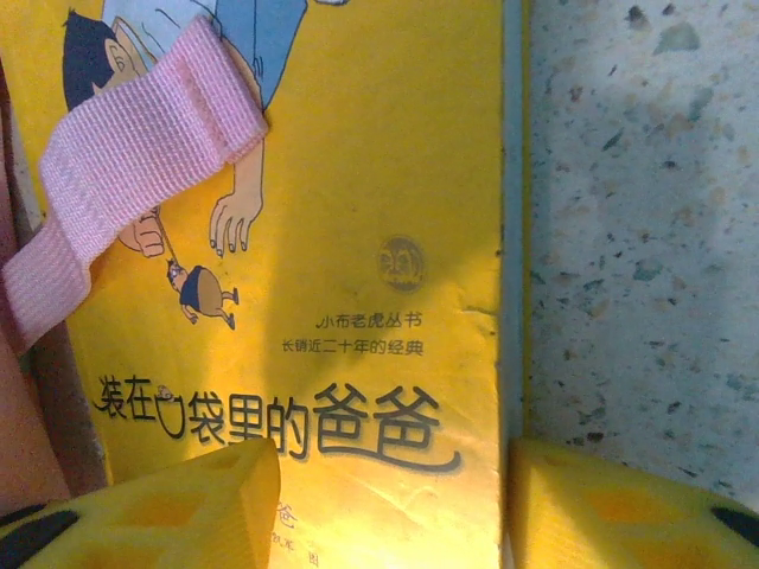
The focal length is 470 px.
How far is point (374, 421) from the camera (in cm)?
9.1
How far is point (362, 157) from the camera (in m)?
0.079
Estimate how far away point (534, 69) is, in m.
0.078
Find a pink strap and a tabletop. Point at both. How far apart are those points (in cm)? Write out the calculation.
Pink strap: at (132, 177), depth ~ 9.7 cm
Tabletop: at (640, 236), depth ~ 7.7 cm
Difference across the image ~ 9.7 cm
Depth difference = 9.7 - 7.7 = 2.0 cm
Distance = sqrt(difference across the image**2 + depth difference**2) = sqrt(9.7**2 + 2.0**2) = 9.9 cm
